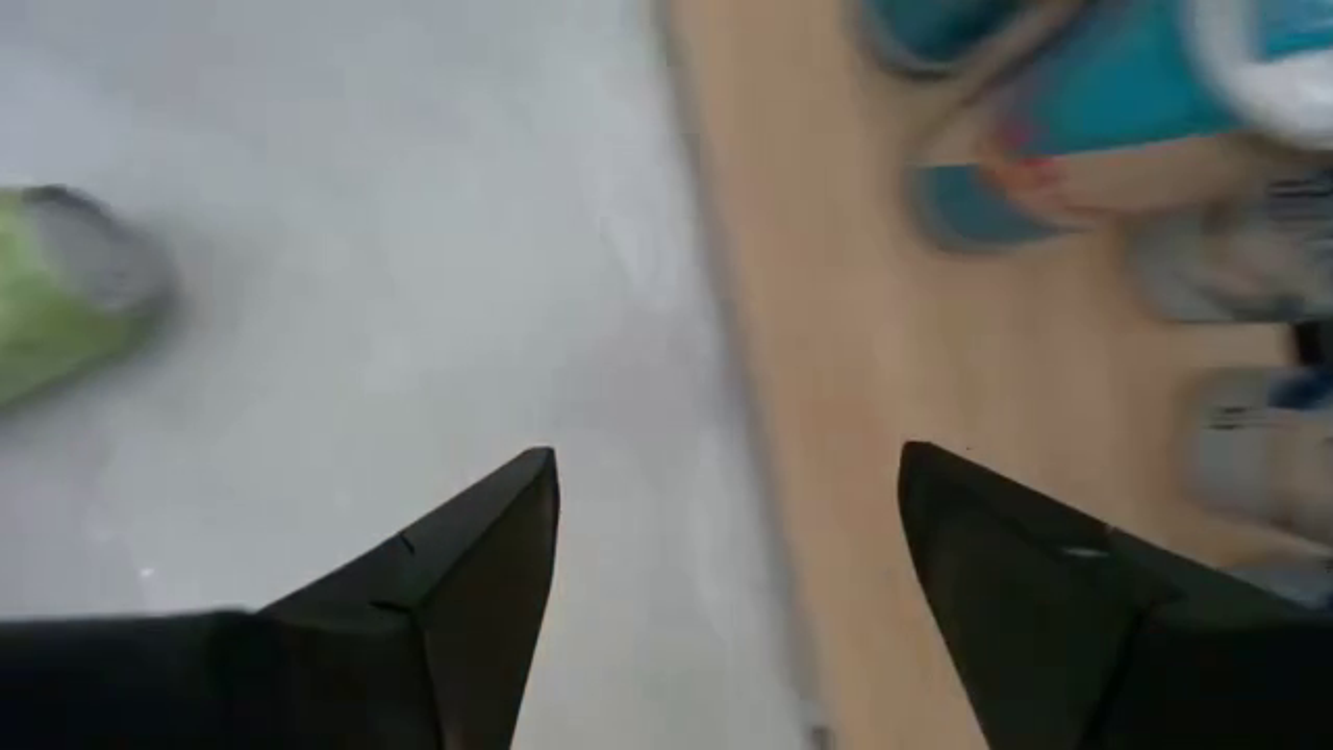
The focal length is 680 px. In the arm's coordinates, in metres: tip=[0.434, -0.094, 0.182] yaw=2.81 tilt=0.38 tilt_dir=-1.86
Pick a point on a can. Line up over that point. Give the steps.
Can: pixel (86, 278)
Spot straight below the gripper: (696, 425)
Gap right in the image ≈ -0.219 m
Gap up in the image ≈ 0.055 m
Image right, in the arm's axes = (cos(yaw), sin(yaw)) = (cos(2.81), sin(2.81)) = (-0.946, 0.326)
Image up, in the arm's axes = (-sin(yaw), cos(yaw)) = (-0.326, -0.946)
Move = gap right × image right + gap up × image up = -0.219 × (-0.946, 0.326) + 0.055 × (-0.326, -0.946) = (0.189, -0.123) m
Goal = tip + move = (0.434, -0.094) + (0.189, -0.123) = (0.623, -0.217) m
Length of the move = √(0.189² + (-0.123)²) = 0.225 m
Already lined up (within 0.02 m)? 0.225 ≥ 0.02, so no
